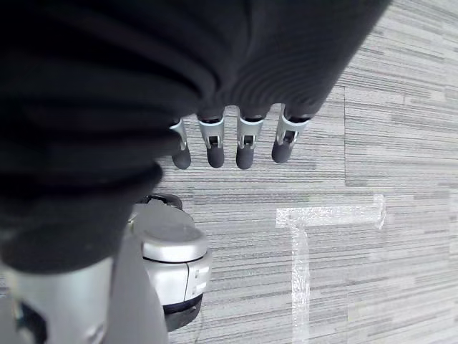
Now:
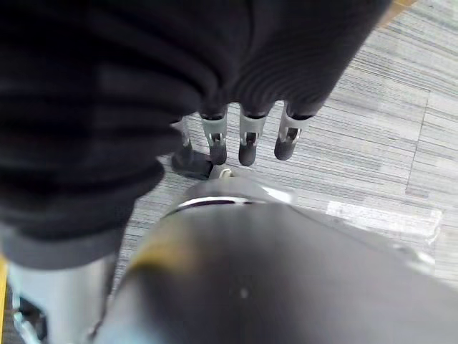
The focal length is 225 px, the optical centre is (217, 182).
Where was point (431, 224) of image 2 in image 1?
[377, 209]
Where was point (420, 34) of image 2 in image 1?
hidden
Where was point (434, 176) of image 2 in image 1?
[367, 164]
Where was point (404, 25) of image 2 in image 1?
hidden
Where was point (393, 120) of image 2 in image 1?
[317, 120]
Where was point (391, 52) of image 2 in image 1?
hidden
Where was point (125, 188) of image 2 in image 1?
on the gripper
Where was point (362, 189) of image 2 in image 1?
[304, 190]
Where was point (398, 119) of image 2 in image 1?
[322, 118]
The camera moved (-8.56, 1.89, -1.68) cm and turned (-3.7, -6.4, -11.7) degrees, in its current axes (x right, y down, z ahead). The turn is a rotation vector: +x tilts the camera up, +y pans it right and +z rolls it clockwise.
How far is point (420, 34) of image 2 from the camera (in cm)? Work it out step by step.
Match in image 1: hidden, so can't triangulate
Depth ≈ 57.3 cm
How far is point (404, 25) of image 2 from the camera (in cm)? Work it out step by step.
Match in image 1: hidden, so can't triangulate
Depth ≈ 56.4 cm
